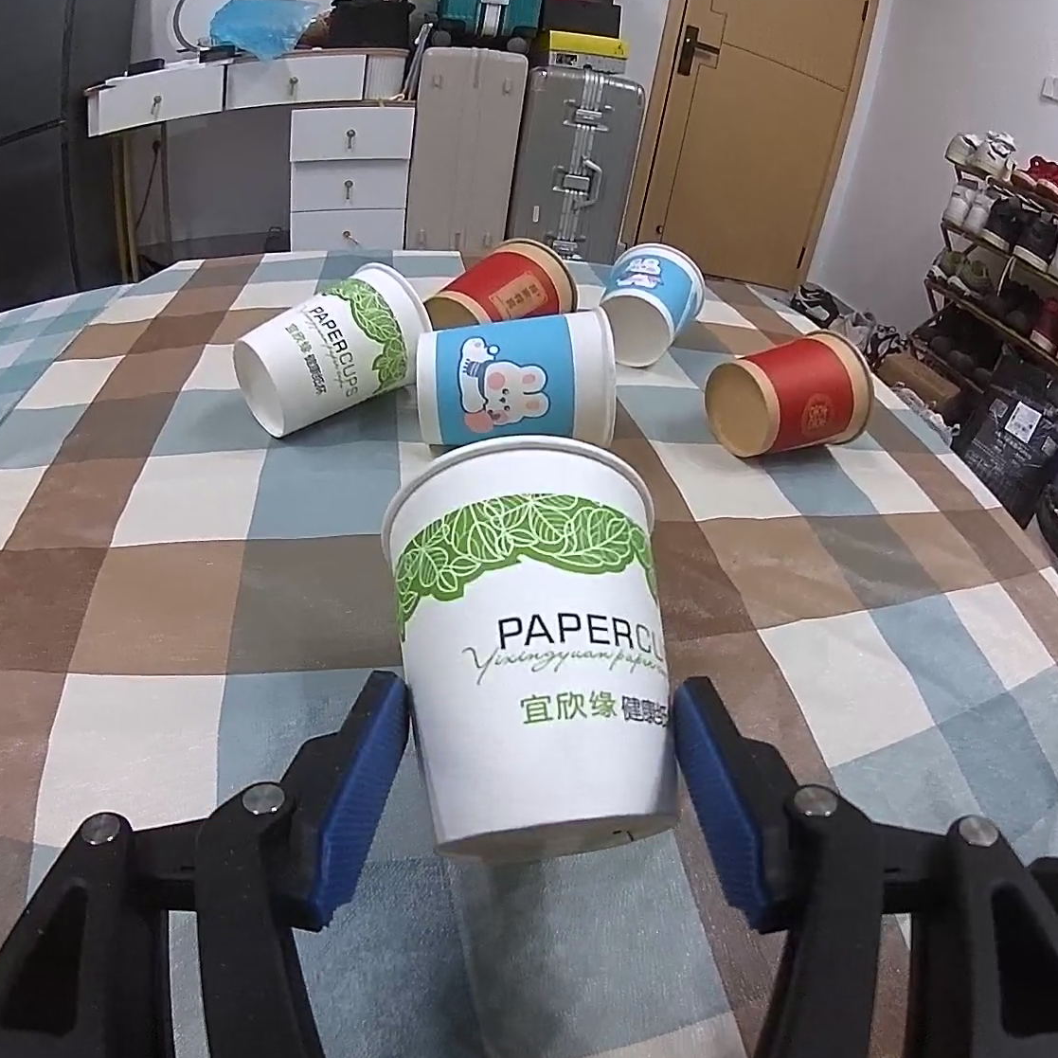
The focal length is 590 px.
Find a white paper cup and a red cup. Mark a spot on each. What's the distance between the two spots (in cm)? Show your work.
White paper cup: pixel (531, 633), depth ≈ 10.4 cm
Red cup: pixel (792, 396), depth ≈ 28.4 cm
Difference in the image plane ≈ 16.5 cm
Depth difference = 28.4 − 10.4 = 18.0 cm
Distance = √(difference in the image plane² + depth difference²) = √(16.5² + 18.0²) = 24.4 cm
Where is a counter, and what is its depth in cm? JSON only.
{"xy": [81, 623], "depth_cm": 16.2}
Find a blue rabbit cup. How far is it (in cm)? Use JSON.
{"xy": [517, 391], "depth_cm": 23.9}
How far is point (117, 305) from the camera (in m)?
0.365
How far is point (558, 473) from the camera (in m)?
0.122
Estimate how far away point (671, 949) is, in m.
0.126
